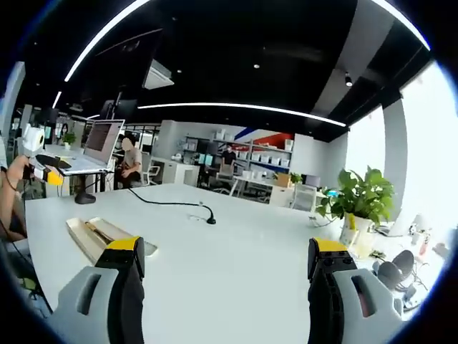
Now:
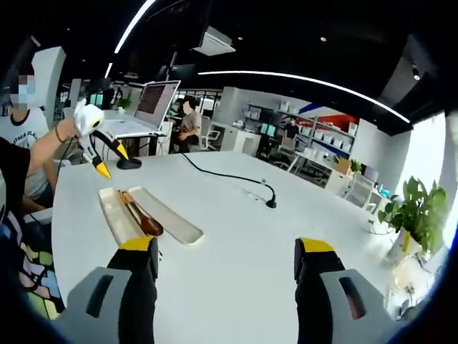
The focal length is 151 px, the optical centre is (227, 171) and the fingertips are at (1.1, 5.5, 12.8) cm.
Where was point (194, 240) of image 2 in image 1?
[150, 253]
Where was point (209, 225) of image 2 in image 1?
[162, 242]
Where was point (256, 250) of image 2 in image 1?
[206, 256]
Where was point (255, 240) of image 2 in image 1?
[203, 249]
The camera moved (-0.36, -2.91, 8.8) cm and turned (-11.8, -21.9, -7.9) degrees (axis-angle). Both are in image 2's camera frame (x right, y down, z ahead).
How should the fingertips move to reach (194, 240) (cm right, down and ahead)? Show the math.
Match in image 1: (150, 253)
Lens distortion: too large to triangulate
Depth ≈ 27.3 cm
Right of the camera ≈ -6.5 cm
Down from the camera ≈ 13.6 cm
Offset = (right, down, depth) - fingertips = (-6.5, 13.6, 27.3) - (1.1, 5.5, 12.8) = (-7.6, 8.1, 14.5) cm
Between the fingers? no
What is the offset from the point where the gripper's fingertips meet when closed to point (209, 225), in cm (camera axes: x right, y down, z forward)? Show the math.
Match in image 1: (162, 242)
Lens distortion: too large to triangulate
Depth ≈ 32.9 cm
Right of the camera ≈ -4.0 cm
Down from the camera ≈ 12.2 cm
Offset = (right, down, depth) - fingertips = (-4.0, 12.2, 32.9) - (1.1, 5.5, 12.8) = (-5.1, 6.7, 20.1) cm
Between the fingers? no
